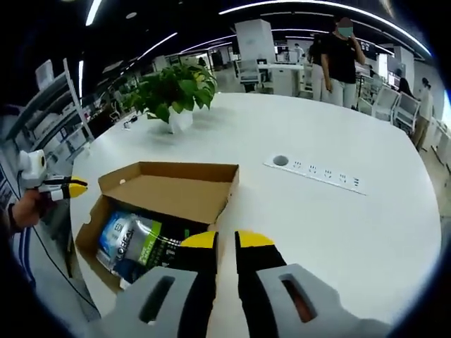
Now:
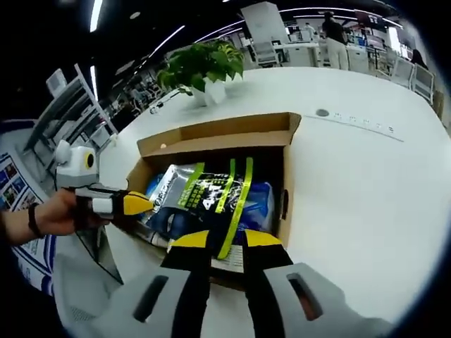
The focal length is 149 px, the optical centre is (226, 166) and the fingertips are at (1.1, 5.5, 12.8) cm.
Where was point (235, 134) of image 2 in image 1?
[186, 180]
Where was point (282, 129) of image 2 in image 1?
[227, 181]
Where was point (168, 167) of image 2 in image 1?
[123, 208]
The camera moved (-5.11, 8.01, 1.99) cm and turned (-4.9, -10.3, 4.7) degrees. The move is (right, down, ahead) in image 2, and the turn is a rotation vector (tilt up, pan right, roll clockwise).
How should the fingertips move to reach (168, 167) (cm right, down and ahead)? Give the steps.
Same point in image 1: (123, 208)
Lens distortion: too large to triangulate
Depth by eye ≈ 27.4 cm
Right of the camera ≈ -11.3 cm
Down from the camera ≈ 0.2 cm
Offset = (right, down, depth) − fingertips = (-11.3, 0.2, 27.4) − (1.1, 5.5, 12.8) = (-12.4, -5.3, 14.6) cm
Between the fingers? no
